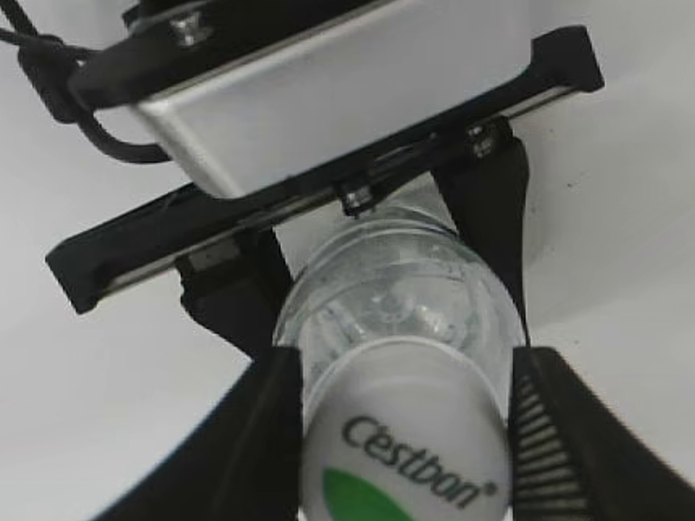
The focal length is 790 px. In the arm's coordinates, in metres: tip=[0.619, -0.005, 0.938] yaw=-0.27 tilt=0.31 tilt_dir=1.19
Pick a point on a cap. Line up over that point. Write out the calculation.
Cap: at (405, 479)
Where the gripper would land: (409, 407)
Offset right in the image ≈ -0.002 m
Offset up in the image ≈ -0.003 m
Image right, in the arm's axes = (cos(yaw), sin(yaw)) = (cos(-0.27), sin(-0.27)) = (0.964, -0.267)
Image up, in the arm's axes = (-sin(yaw), cos(yaw)) = (0.267, 0.964)
Move = offset right × image right + offset up × image up = -0.002 × (0.964, -0.267) + (-0.003) × (0.267, 0.964) = (-0.003, -0.002) m
Goal = tip + move = (0.619, -0.005) + (-0.003, -0.002) = (0.616, -0.007) m
Length of the move = √((-0.003)² + (-0.002)²) = 0.004 m
Already lined up (within 0.02 m)? 0.004 < 0.02, so yes
